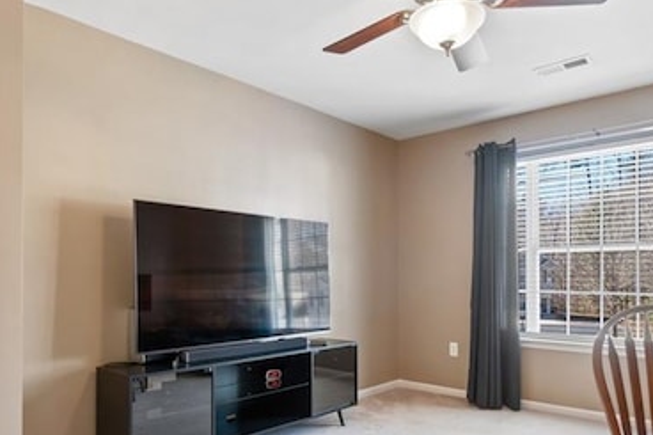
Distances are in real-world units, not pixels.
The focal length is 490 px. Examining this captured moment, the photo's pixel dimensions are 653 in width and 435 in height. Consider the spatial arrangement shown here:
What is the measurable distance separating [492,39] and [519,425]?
261 cm

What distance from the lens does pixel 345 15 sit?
2.70 metres

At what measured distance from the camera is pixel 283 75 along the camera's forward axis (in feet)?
11.5

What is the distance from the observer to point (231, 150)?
3557 mm

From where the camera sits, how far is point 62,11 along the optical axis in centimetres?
285

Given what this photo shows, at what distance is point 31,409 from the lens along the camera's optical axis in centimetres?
251

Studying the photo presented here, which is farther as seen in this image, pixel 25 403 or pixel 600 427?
pixel 600 427

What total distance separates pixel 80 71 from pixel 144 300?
129 centimetres

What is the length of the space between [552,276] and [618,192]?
813 millimetres

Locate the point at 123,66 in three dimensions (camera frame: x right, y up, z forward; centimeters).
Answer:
(-114, 84, 309)

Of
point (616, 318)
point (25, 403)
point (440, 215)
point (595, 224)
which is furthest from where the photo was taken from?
point (440, 215)

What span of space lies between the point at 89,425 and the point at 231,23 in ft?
7.59

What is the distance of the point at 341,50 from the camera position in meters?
2.53

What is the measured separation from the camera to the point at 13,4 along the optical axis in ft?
7.45

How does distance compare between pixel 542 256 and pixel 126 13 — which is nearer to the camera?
pixel 126 13

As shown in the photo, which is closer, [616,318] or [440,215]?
[616,318]

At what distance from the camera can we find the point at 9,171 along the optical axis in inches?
85.2

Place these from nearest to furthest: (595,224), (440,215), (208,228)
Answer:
1. (208,228)
2. (595,224)
3. (440,215)

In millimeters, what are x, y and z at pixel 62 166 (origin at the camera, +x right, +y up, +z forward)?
(-1371, 247, 2801)

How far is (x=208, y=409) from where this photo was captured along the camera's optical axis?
2712mm

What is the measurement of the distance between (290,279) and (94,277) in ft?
3.93

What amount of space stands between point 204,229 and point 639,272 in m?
3.06

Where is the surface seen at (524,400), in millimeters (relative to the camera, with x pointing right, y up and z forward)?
(1647, -1517, 3716)
